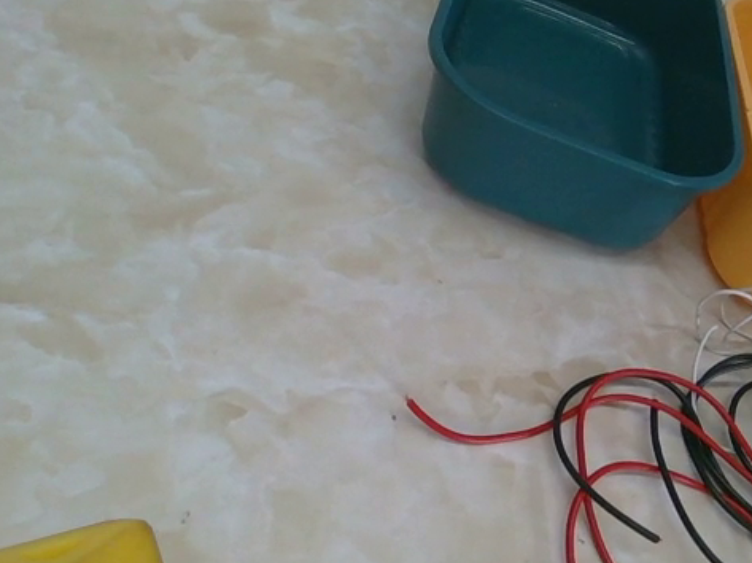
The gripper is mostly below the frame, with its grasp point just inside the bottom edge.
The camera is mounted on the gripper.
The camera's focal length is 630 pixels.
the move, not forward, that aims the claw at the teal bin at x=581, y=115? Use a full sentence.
Pointing the fingers straight at the teal bin calls for a shift of 6.9 cm to the right and 2.0 cm up.
